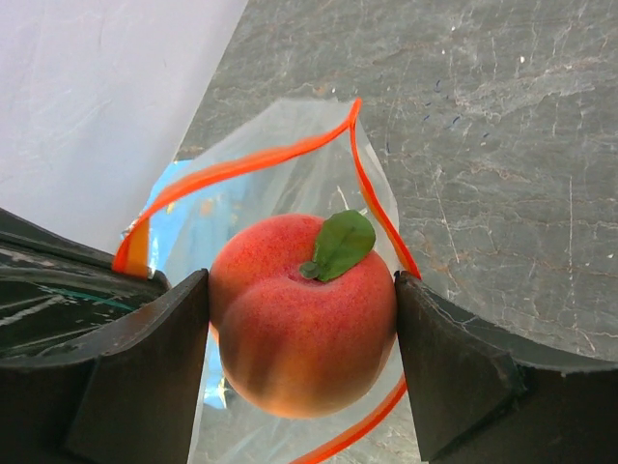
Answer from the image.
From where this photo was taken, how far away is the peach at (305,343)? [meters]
0.116 meters
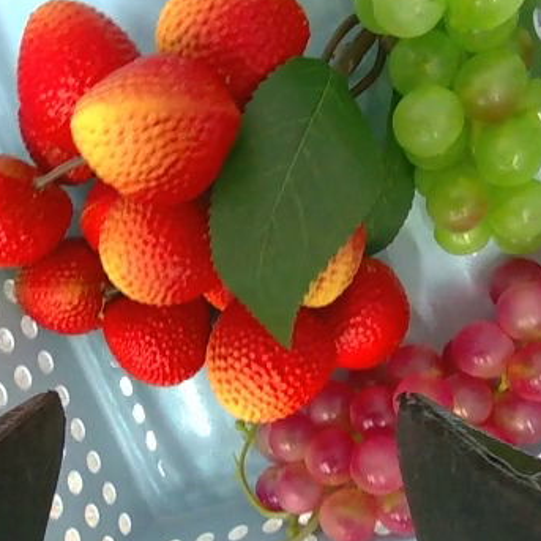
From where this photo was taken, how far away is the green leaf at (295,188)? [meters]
0.148 meters
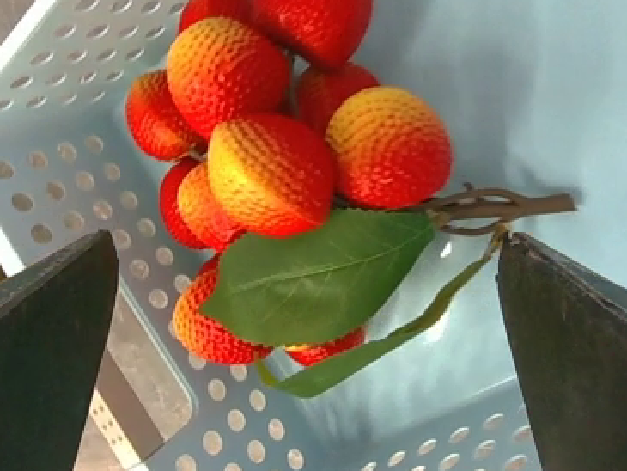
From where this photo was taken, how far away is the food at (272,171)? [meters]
0.180 meters
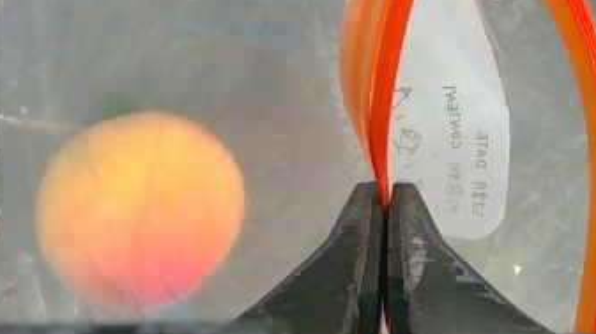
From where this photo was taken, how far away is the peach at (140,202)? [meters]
0.323 meters
